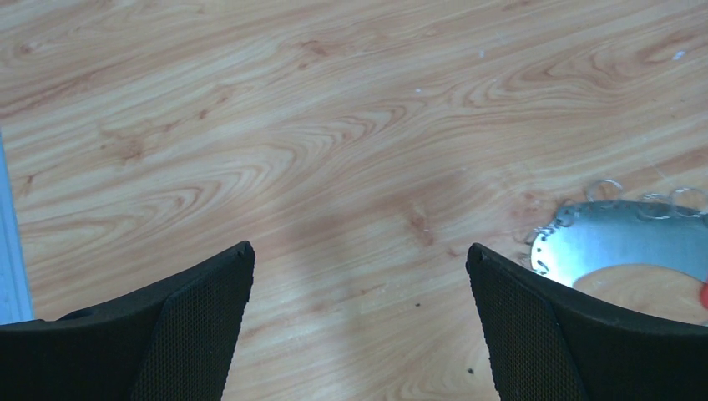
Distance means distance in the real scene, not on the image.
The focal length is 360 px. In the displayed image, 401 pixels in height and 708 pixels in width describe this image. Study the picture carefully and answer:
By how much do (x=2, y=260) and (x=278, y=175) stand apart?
247mm

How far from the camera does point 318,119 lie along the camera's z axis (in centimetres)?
30.6

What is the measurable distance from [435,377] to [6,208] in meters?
0.39

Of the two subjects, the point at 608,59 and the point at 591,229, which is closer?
the point at 591,229

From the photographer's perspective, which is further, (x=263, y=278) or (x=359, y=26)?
(x=359, y=26)

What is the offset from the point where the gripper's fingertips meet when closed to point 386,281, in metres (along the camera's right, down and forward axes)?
(0.022, 0.042, 0.134)

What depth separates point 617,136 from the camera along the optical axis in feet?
0.96

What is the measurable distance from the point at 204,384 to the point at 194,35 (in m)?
0.32

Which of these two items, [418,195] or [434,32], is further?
[434,32]

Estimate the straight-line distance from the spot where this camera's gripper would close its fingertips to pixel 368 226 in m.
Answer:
0.14

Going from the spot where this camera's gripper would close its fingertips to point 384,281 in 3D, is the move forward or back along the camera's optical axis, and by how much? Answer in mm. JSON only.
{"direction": "forward", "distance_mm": 135}

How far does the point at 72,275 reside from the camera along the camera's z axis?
0.963 ft

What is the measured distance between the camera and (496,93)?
0.995ft

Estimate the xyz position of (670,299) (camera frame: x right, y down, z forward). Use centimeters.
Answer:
(23.8, 7.3, 27.3)

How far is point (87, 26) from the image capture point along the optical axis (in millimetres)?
328

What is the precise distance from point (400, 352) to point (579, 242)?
0.17 meters

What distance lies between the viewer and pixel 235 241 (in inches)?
11.54

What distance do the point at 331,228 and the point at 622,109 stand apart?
261 mm

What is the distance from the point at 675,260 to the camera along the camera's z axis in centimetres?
27.7

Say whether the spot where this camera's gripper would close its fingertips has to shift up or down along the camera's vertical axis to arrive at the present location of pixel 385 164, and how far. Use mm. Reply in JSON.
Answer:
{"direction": "up", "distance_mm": 51}

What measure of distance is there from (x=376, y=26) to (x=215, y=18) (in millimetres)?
146

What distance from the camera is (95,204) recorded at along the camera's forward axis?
302 mm

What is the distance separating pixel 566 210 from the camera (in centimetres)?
28.6

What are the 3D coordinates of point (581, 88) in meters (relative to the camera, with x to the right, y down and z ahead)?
(0.187, -0.097, 0.301)

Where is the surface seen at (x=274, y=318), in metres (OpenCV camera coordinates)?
(-0.068, 0.090, 0.283)
